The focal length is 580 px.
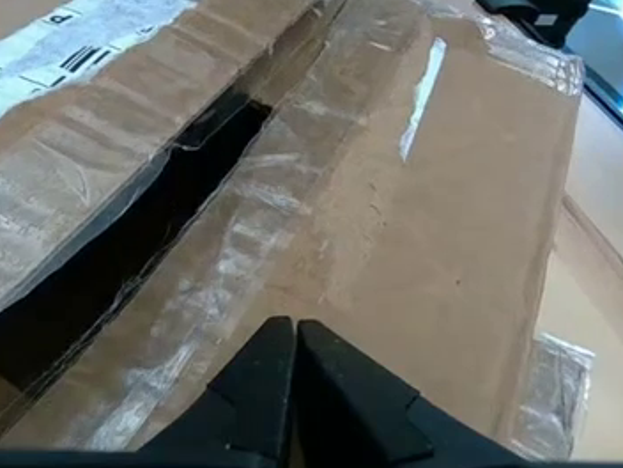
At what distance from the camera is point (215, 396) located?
0.232ft

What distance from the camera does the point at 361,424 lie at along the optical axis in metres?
0.07

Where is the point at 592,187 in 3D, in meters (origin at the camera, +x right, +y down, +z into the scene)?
(0.167, -0.028, 0.368)

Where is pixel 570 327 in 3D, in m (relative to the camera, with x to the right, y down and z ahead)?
(0.123, 0.045, 0.291)

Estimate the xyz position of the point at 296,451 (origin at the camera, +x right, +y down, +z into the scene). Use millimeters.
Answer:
(-3, 36, 94)

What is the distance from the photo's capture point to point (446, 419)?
69mm

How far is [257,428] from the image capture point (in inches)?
2.50

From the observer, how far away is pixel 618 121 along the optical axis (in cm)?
44.9

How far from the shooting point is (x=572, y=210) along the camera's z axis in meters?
0.35

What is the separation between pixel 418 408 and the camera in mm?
71

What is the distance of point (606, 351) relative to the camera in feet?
0.94

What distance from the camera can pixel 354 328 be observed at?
109 mm
